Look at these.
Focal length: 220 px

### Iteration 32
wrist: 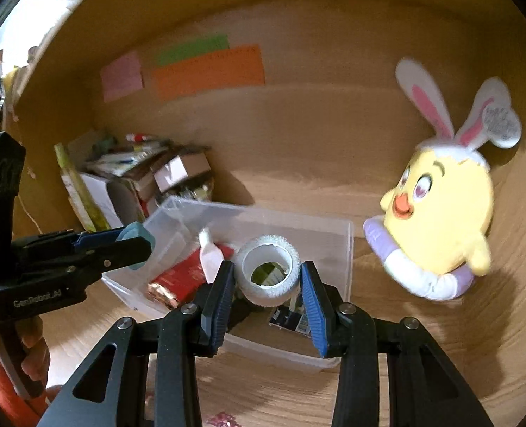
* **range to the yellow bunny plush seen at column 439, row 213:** 156 mm
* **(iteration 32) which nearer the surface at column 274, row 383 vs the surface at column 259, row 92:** the surface at column 274, row 383

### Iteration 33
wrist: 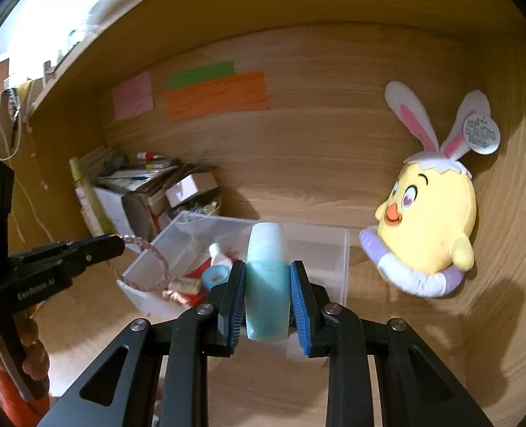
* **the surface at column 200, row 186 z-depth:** 370 mm
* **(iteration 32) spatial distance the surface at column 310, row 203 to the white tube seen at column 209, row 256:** 190 mm

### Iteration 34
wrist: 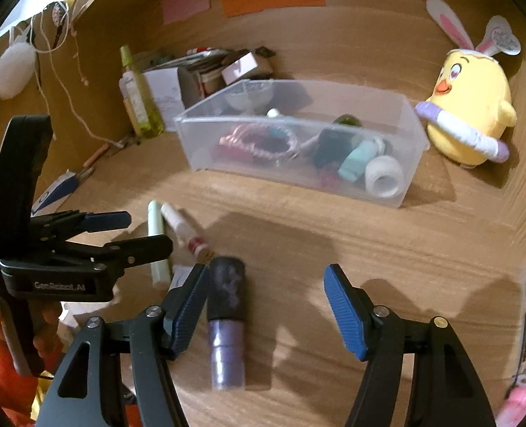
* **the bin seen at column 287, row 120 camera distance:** 172 mm
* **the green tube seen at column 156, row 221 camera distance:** 198 mm
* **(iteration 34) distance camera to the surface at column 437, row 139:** 212 mm

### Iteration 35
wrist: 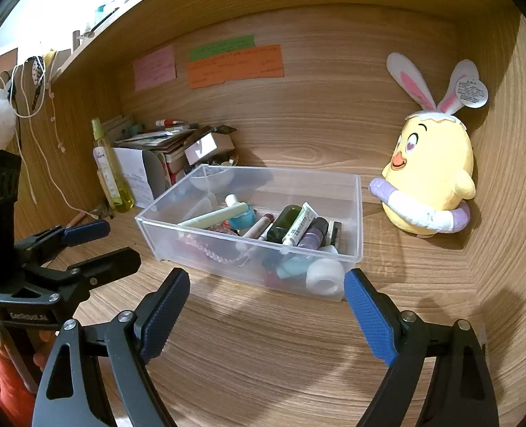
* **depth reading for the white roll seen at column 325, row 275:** 188 mm
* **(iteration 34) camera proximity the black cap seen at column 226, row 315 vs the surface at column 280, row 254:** the black cap seen at column 226, row 315
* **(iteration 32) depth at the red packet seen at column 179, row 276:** 256 mm
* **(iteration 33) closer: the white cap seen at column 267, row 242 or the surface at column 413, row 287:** the white cap seen at column 267, row 242
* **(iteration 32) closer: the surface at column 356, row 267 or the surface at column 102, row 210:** the surface at column 356, row 267
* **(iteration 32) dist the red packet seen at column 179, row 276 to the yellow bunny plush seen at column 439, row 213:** 304 mm
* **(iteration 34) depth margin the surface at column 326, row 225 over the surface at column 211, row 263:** 42 mm
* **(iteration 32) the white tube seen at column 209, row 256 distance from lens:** 290 mm
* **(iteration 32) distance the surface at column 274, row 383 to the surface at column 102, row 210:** 423 mm
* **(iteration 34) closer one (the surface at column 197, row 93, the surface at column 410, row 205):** the surface at column 410, row 205
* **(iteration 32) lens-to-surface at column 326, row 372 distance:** 170 mm
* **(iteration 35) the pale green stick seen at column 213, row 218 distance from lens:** 265 mm
